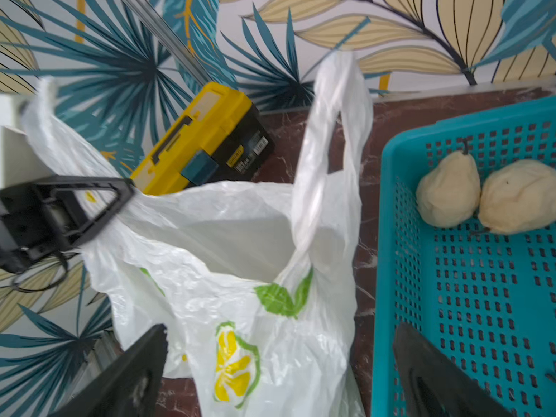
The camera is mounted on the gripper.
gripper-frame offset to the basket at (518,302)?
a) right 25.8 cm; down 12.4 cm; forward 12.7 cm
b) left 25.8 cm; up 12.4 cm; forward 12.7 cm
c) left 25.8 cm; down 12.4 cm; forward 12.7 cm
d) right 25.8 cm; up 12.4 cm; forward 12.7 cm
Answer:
a)
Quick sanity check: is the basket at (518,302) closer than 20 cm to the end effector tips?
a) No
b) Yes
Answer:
a)
